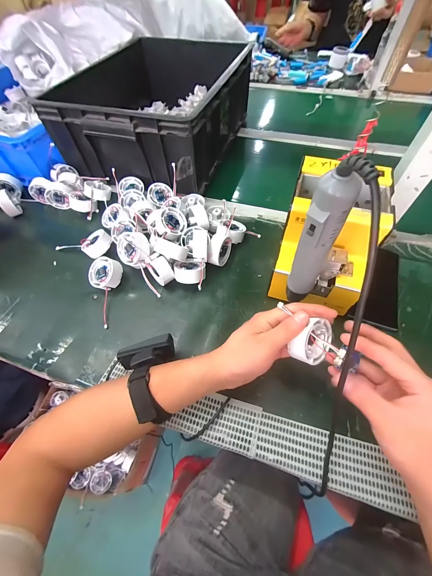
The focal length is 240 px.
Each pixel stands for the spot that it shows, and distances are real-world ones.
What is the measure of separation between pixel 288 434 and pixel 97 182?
23.39 inches

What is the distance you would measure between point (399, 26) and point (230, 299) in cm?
97.5

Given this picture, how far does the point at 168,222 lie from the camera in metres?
0.441

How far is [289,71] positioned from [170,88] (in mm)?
505

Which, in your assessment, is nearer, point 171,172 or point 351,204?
point 351,204

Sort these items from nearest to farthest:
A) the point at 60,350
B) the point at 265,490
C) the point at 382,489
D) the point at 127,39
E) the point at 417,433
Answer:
the point at 417,433
the point at 382,489
the point at 60,350
the point at 265,490
the point at 127,39

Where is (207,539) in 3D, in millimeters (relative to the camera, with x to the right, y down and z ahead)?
(-14, 381, 369)

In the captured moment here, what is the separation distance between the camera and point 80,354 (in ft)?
1.201

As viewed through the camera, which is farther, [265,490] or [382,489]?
[265,490]

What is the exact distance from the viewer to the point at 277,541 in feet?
1.276

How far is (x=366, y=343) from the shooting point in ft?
0.812

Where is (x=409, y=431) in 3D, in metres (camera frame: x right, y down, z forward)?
(0.166, 0.122, 0.208)

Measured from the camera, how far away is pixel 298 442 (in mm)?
297

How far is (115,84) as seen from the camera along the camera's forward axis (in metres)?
0.669

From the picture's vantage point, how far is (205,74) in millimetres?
723

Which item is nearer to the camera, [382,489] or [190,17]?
[382,489]

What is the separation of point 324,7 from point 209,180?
1.319 metres

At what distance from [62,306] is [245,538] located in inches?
18.61

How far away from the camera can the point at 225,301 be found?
1.318 ft

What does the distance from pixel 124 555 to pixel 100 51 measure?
1560 millimetres

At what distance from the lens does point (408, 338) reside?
36.4 centimetres

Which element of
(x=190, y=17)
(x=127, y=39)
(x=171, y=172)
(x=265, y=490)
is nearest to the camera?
(x=265, y=490)

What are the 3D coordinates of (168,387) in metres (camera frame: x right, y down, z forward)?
(-0.053, 0.112, 0.273)
